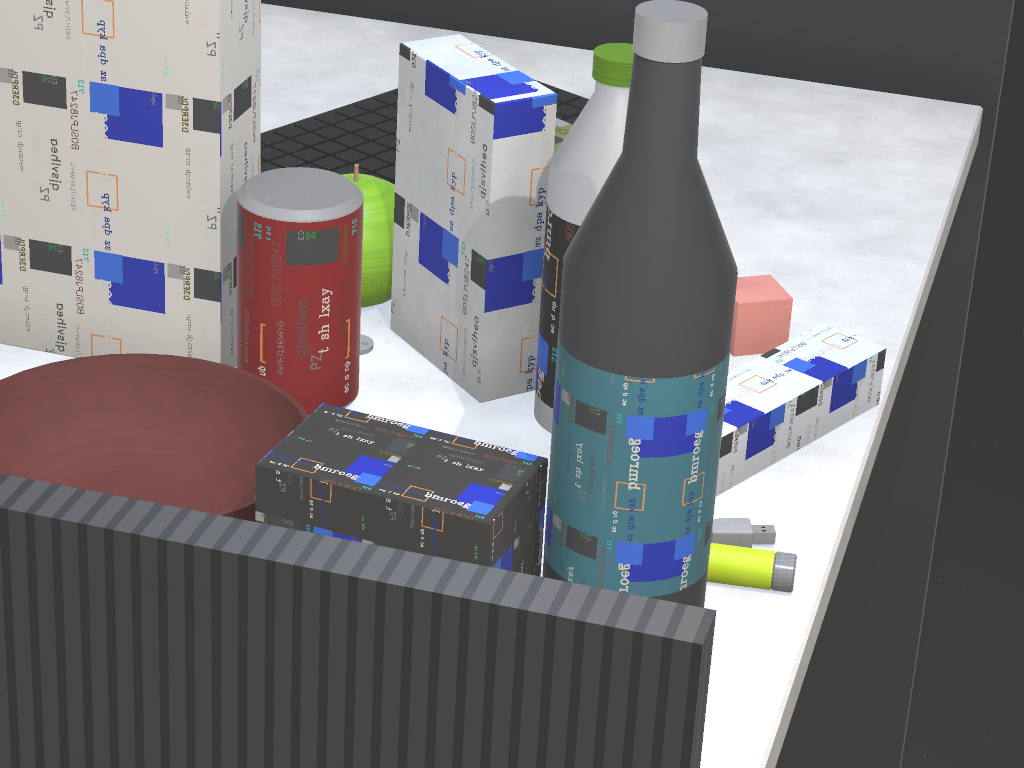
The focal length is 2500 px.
how far past the bottle at pixel (644, 343) is the can at pixel (301, 283), depth-wise
Give it in m.

0.23

Work out how far point (548, 250) is from the camera's viewpoint. Give it in m.

1.30

Depth reading at the bowl at pixel (145, 428)? Give it in m.

1.29

From where this photo was taken, how far away is the box at pixel (470, 213)? Give it in m.

1.33

